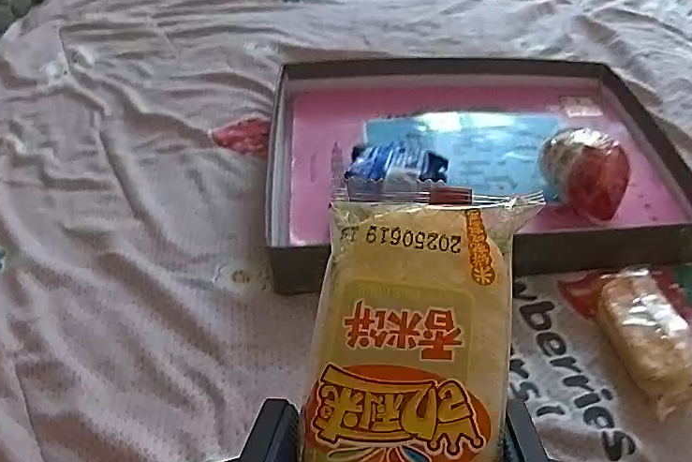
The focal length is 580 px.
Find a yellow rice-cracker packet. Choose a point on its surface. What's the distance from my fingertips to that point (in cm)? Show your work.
Where the fingertips would meet: at (399, 416), depth ≈ 13.1 cm
Yellow rice-cracker packet: at (400, 424), depth ≈ 10.4 cm
Ahead = object depth − fingertip depth = 10.4 − 13.1 = -2.7 cm
Right of the fingertips ≈ 0.0 cm
Down from the fingertips ≈ -0.5 cm
Distance = √(ahead² + right² + down²) = √((-2.7)² + 0.0² + (-0.5)²) = 2.7 cm
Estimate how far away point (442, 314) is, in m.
0.12
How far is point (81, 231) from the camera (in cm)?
36.5
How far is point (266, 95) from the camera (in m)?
0.49
